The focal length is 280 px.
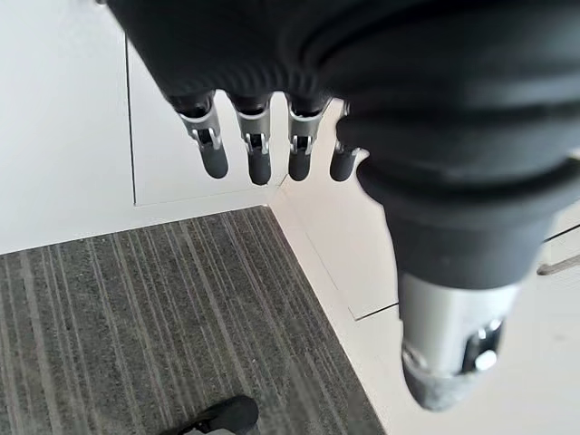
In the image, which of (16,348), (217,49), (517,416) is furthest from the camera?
(16,348)

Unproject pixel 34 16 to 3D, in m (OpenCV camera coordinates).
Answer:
(-0.271, -0.228, 0.285)

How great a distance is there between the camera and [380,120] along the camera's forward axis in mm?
53

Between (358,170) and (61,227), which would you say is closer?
(358,170)

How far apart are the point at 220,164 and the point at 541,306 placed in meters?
0.45

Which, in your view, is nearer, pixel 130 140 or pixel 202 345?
pixel 130 140

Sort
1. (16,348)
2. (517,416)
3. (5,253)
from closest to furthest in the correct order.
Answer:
(517,416)
(16,348)
(5,253)

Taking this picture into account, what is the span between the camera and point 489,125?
0.04 m

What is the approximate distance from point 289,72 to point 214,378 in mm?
660

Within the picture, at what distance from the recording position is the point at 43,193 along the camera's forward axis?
487 millimetres

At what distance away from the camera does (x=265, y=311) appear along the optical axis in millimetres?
722

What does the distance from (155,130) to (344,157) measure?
44.8cm

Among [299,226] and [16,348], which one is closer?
[16,348]

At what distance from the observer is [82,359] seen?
533 millimetres

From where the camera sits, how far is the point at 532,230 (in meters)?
0.05

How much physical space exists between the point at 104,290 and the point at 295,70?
69.6cm

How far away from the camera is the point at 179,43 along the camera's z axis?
6.1 cm

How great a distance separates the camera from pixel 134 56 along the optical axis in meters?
0.36

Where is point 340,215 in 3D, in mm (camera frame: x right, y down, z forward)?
(105, -45, 656)

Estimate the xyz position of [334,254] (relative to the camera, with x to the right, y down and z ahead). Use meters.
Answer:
(0.099, 0.049, 0.702)

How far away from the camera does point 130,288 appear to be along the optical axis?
62.9cm

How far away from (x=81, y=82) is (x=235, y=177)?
35.9 centimetres

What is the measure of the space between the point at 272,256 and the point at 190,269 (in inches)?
8.83
